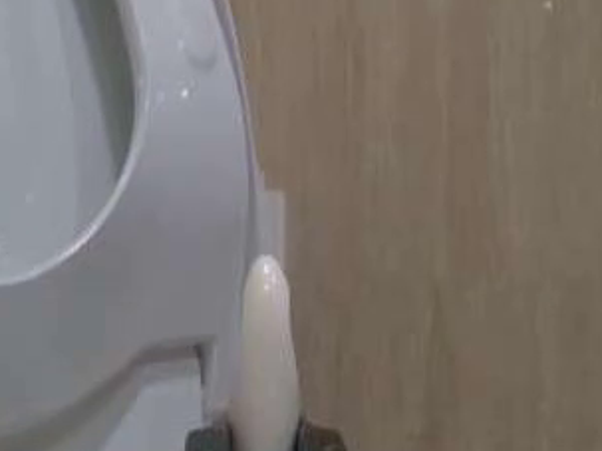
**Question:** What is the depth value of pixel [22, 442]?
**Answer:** The camera is 13.7 inches from pixel [22, 442].

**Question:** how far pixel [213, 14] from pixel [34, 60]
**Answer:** Straight line: 5.1 inches.

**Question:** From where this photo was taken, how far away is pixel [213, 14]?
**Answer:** It's about 18.6 inches away.

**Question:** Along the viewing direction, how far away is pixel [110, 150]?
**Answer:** Maybe 17.2 inches.

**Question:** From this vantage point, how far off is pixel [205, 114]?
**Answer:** Close to 17.2 inches.

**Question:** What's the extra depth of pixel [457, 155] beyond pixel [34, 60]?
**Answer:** Depth difference is 10.6 inches.

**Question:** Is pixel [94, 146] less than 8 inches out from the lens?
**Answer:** No.

